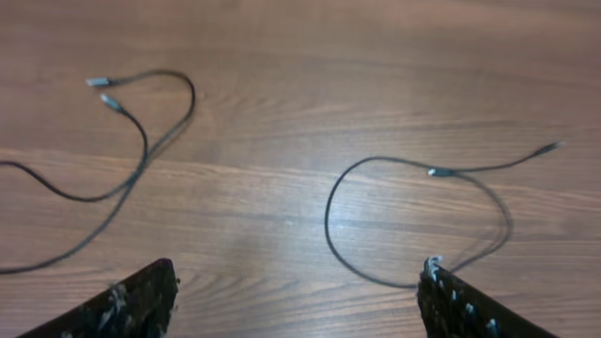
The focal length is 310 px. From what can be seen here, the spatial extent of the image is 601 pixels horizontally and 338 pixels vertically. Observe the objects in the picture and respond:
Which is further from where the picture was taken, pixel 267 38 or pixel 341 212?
pixel 267 38

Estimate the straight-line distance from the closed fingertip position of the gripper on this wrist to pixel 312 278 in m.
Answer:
0.37

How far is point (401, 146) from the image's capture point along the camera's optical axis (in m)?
0.50

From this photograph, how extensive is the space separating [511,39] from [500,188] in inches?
11.78

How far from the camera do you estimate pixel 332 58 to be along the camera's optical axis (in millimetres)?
539

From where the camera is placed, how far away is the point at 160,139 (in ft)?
1.57

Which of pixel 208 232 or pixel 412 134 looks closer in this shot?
pixel 208 232

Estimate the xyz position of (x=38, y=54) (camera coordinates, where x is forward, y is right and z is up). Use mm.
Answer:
(505, -439, 192)

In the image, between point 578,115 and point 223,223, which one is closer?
point 223,223

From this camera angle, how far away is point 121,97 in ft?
1.62

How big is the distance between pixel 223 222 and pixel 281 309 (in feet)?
0.49

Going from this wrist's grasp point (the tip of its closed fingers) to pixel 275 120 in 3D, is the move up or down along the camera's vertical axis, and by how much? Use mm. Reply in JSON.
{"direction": "up", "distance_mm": 114}

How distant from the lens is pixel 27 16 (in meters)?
0.52

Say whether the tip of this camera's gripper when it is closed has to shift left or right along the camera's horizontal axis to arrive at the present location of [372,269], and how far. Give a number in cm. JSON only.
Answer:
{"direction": "right", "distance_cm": 10.5}

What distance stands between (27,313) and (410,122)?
24.68 inches

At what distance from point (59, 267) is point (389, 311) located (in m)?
0.47

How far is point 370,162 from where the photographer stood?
0.49 metres

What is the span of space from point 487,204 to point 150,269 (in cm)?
52.9

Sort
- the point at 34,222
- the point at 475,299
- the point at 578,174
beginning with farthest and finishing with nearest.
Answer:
the point at 578,174
the point at 34,222
the point at 475,299

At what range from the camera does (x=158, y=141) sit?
47.8 cm

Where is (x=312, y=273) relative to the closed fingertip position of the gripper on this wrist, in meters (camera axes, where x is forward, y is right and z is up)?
(0.347, 0.016, -0.117)

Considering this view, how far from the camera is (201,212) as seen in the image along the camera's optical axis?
454 millimetres

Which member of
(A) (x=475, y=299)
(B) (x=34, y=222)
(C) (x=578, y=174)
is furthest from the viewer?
(C) (x=578, y=174)

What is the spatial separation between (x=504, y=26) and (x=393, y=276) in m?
0.52

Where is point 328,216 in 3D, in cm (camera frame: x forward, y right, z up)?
(46.5, 4.0, -7.1)

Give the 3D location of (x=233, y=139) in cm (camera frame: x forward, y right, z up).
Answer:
(48.7, -10.9, 4.8)

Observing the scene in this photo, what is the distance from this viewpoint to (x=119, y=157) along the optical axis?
0.47 metres
